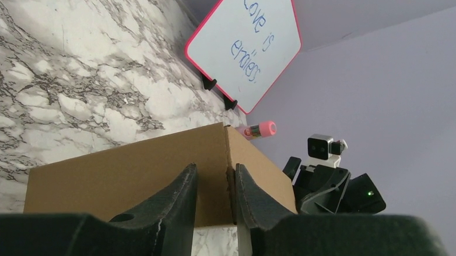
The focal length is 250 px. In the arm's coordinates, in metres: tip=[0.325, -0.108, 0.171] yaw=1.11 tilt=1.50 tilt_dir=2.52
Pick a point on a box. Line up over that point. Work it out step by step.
Box: pixel (98, 183)
Going straight down, the gripper lands at: (138, 182)
Offset right in the picture ≈ -0.003 m
Offset up in the picture ≈ 0.003 m
Picture right, in the arm's axes = (cos(yaw), sin(yaw)) = (cos(1.11), sin(1.11)) = (0.445, 0.896)
Picture up, in the arm's axes = (-sin(yaw), cos(yaw)) = (-0.896, 0.445)
Move = offset right × picture right + offset up × picture up = -0.003 × (0.445, 0.896) + 0.003 × (-0.896, 0.445) = (-0.004, -0.001) m
Goal = tip + move = (0.325, -0.108) + (-0.004, -0.001) = (0.321, -0.109) m
Distance to move = √((-0.004)² + (-0.001)²) = 0.004 m
Lined up before the move (within 0.02 m)? 0.004 < 0.02, so yes
